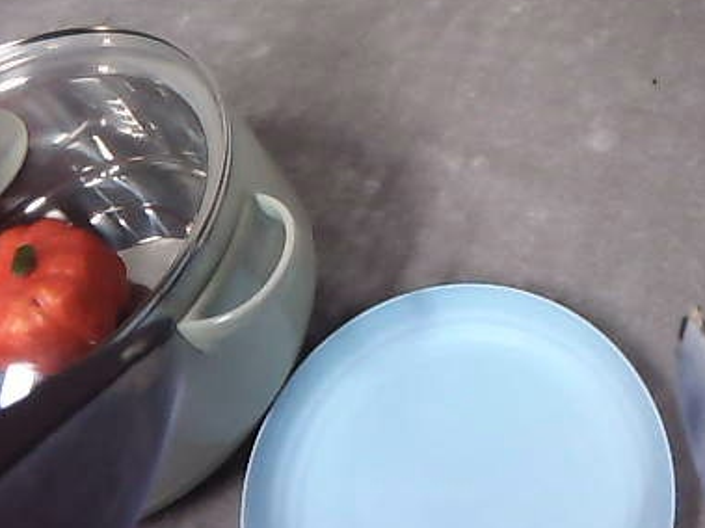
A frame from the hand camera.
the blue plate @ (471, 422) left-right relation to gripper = right
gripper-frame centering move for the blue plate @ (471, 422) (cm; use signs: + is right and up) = [2.1, -19.3]
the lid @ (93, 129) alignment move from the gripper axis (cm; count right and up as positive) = [-18.8, -7.3]
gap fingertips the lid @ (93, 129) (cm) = 39.2
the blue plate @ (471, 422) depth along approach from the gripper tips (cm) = 22.9
